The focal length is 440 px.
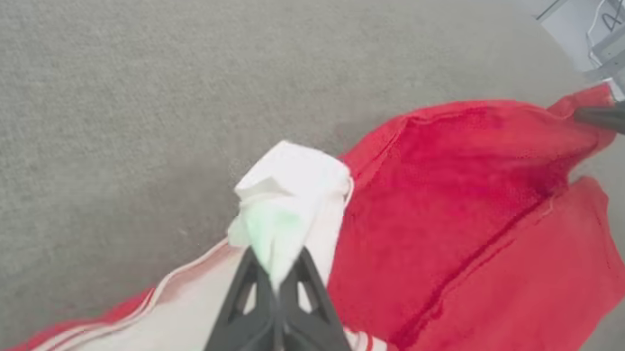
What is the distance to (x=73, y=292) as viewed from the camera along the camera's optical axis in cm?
19.1

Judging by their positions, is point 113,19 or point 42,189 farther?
point 113,19

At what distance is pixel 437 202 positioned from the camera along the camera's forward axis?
1.090ft

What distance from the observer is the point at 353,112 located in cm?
34.7

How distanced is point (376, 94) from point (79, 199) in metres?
0.24

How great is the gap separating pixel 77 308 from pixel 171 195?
3.06 inches

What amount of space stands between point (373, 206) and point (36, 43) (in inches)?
9.12

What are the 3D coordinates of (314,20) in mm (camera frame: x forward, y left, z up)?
(355, -1, 121)

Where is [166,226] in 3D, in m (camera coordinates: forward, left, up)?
(0.231, 0.078, -0.027)

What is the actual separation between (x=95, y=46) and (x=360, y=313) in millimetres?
234

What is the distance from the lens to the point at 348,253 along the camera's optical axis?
0.27m

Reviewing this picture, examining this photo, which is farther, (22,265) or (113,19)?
(113,19)

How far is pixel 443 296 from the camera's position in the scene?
28.3cm

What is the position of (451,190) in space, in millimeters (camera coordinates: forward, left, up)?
(343, -106, -12)

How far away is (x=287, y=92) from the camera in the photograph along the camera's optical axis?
1.107 feet

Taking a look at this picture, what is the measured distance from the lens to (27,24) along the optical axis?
264mm

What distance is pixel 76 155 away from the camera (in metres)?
0.23

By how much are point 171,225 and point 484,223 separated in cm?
23.4

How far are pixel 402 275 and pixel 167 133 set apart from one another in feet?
0.56

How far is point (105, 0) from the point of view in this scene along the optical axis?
307mm
